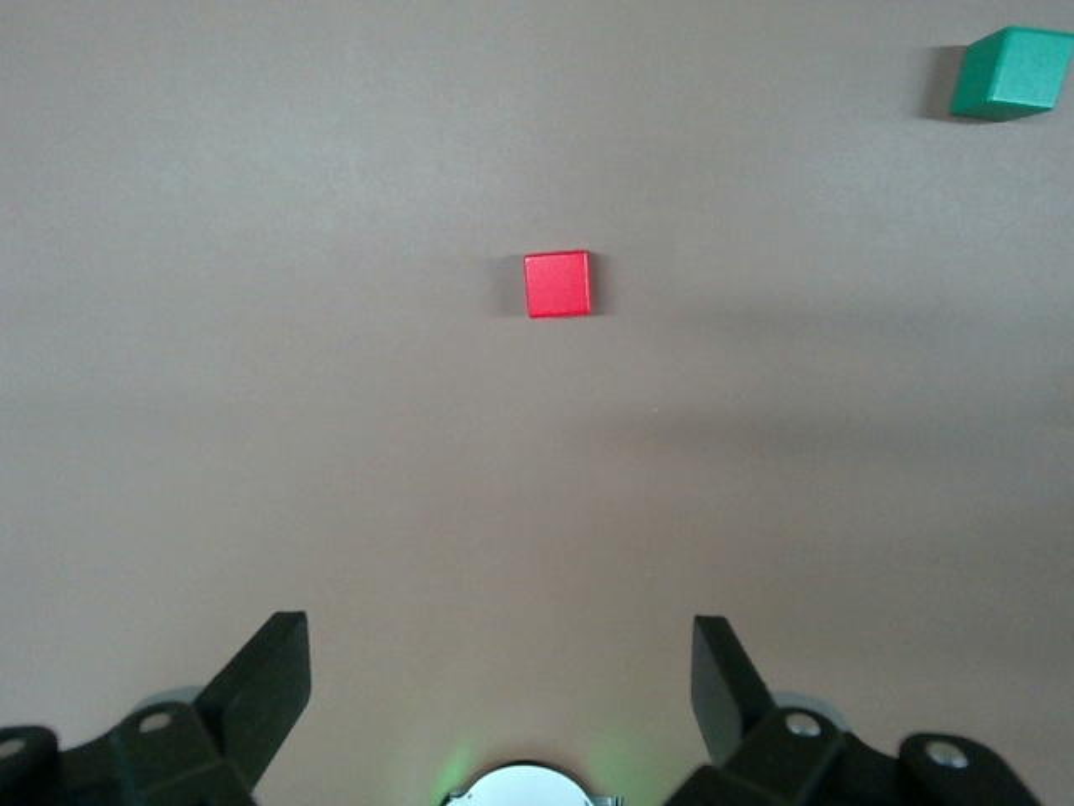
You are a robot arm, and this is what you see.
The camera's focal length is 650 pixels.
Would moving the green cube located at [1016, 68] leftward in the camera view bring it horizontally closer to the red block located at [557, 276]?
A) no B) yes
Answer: B
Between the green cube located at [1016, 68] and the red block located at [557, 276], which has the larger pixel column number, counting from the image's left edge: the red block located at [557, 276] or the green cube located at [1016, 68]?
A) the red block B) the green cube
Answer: B
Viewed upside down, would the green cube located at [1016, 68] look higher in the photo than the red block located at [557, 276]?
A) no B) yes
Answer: A
